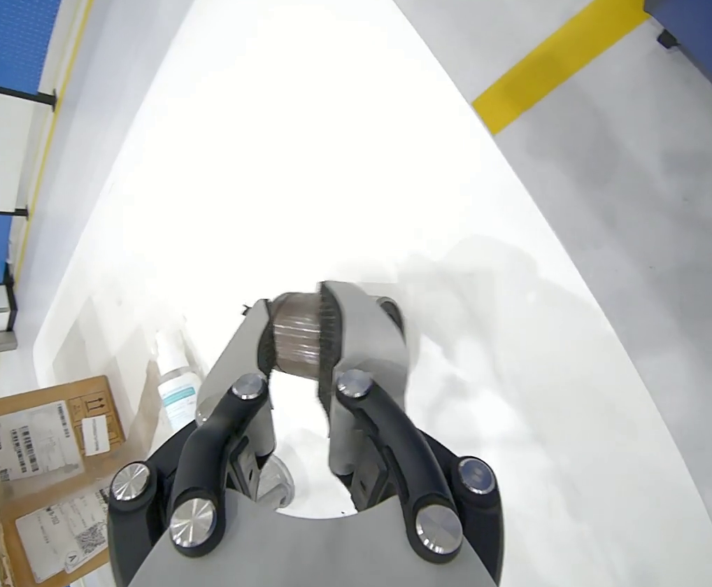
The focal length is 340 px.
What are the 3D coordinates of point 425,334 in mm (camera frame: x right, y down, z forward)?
(37, 24, 193)

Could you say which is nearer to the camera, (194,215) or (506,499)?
(506,499)

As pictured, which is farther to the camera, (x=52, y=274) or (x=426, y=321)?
(x=52, y=274)

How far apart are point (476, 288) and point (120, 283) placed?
43.1 cm

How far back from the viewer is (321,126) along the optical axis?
8.64 inches

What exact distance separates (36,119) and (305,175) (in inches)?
145.01

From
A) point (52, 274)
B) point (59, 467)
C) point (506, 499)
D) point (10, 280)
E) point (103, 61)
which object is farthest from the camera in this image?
point (10, 280)

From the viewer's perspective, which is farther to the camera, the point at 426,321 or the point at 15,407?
the point at 15,407

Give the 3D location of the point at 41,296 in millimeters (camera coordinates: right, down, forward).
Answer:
(-3146, 31, 3012)

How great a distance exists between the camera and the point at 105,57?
71.84 inches

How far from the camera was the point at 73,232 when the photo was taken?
232.2 centimetres

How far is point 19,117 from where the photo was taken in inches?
92.55

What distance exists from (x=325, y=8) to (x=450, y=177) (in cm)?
14.4

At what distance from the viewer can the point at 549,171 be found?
2.548 ft

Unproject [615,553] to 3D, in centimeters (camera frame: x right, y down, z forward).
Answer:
(12.0, 12.0, 14.9)

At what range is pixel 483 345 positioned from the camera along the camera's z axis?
17.7cm

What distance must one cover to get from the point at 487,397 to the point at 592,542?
0.081 m

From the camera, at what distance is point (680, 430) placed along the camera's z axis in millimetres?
689

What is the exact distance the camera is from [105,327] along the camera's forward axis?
44.3 cm

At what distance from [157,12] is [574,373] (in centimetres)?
223.8

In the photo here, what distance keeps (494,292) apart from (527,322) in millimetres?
21

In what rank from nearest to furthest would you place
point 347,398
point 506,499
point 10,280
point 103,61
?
point 347,398
point 506,499
point 103,61
point 10,280

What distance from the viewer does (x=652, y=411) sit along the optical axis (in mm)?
140
